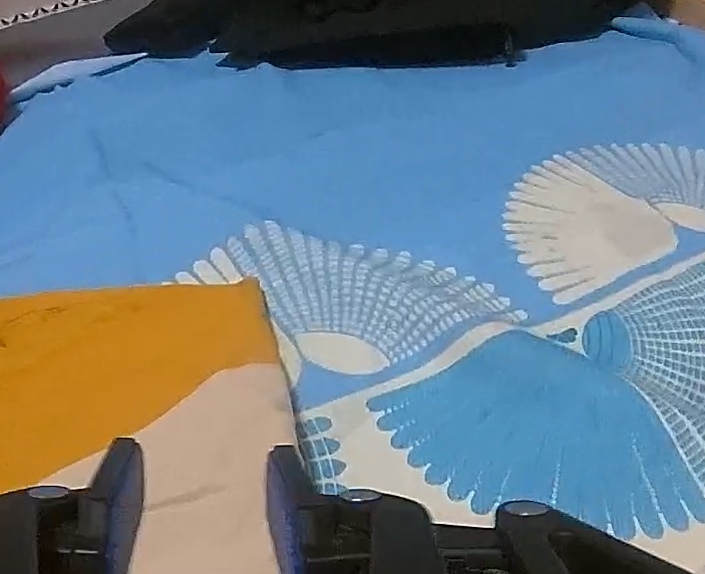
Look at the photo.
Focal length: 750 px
Of the two, pixel (x=378, y=459) and pixel (x=639, y=1), the one nearest the camera is pixel (x=378, y=459).
From the lens, pixel (x=584, y=184) is about 56.4 centimetres away.
The camera's distance to pixel (x=414, y=528) comes out to 9.0 centimetres.
From pixel (x=239, y=502) to pixel (x=118, y=137) it is 47.2 centimetres.
